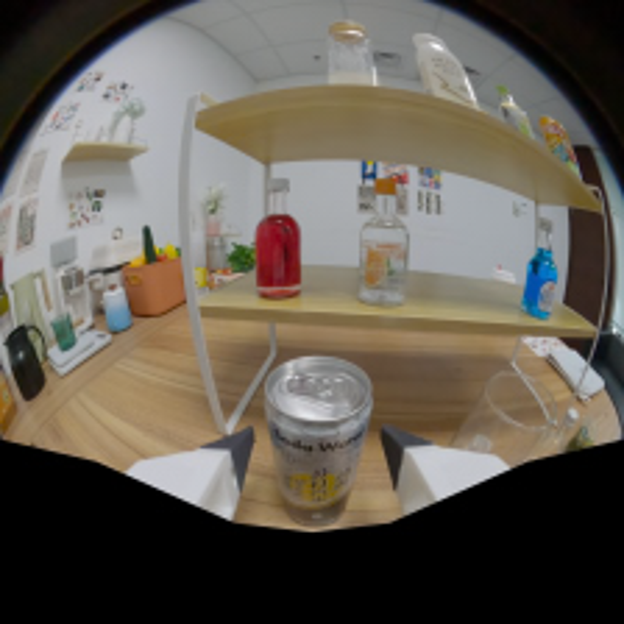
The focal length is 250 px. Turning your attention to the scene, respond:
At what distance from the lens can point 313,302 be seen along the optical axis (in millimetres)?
194

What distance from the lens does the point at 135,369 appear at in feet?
1.139

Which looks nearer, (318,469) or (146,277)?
(318,469)

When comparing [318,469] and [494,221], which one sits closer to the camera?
[318,469]

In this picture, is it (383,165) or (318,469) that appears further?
(383,165)

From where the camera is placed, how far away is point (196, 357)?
0.404 m

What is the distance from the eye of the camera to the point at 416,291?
0.753ft

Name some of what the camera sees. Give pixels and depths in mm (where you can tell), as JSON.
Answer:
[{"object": "clear empty glass", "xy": [519, 416]}, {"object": "dark bottle", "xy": [26, 360]}, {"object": "wooden table", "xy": [154, 419], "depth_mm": 248}, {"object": "orange pot", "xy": [154, 282], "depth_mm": 548}, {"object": "silver drink can", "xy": [318, 435], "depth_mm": 96}, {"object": "wooden rack", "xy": [419, 299], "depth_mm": 201}]

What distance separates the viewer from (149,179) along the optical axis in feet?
2.592

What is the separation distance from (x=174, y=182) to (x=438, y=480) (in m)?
1.406

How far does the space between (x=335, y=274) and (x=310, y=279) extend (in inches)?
1.76

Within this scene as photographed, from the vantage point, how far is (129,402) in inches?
10.47

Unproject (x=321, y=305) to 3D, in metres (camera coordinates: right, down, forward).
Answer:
(0.007, -0.007, 0.186)

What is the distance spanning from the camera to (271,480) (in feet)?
0.631

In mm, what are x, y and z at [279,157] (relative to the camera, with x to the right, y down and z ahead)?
(-43, -211, 277)

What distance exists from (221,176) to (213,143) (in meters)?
0.275

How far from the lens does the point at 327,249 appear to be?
195.2cm

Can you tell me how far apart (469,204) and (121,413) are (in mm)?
2356
